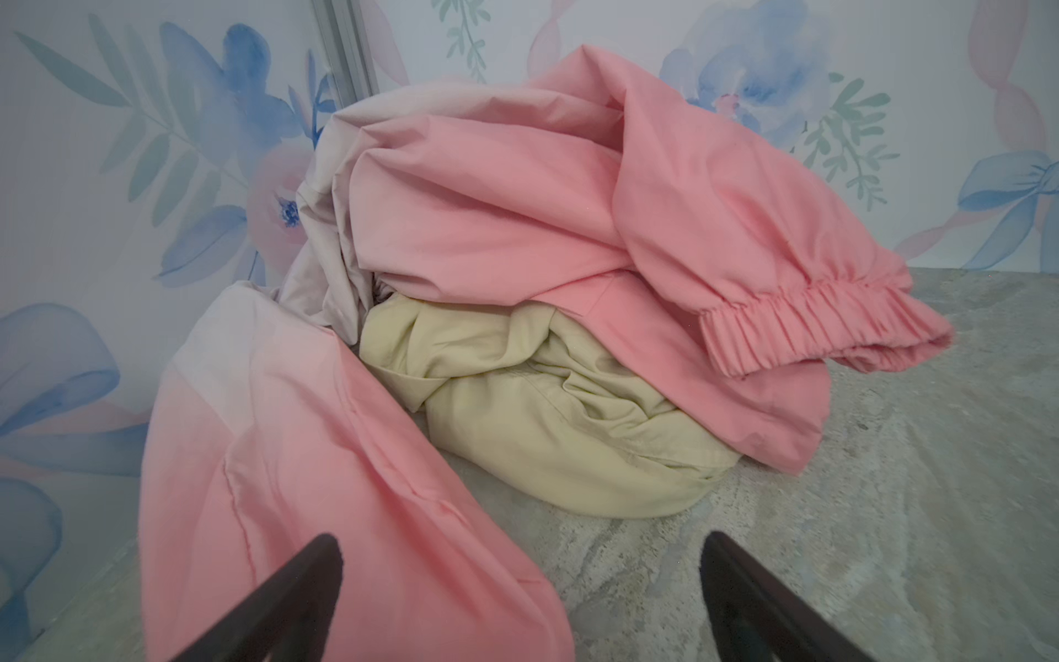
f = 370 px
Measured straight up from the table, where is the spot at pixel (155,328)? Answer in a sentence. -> Its height is 6.9 centimetres.
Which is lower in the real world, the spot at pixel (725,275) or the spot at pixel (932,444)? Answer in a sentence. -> It's the spot at pixel (932,444).
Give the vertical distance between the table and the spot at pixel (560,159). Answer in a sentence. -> Its height is 14.7 centimetres.
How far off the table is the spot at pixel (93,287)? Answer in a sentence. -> It's 10.8 centimetres up.
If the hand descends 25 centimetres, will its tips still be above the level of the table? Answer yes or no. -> no
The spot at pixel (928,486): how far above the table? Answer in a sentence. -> Its height is 0.0 centimetres.
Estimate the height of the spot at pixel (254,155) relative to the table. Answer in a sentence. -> Its height is 14.6 centimetres.
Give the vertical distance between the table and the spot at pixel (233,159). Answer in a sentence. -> It's 14.7 centimetres up.
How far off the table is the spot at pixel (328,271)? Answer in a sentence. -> Its height is 7.9 centimetres.
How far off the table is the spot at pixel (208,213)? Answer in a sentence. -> It's 12.0 centimetres up.
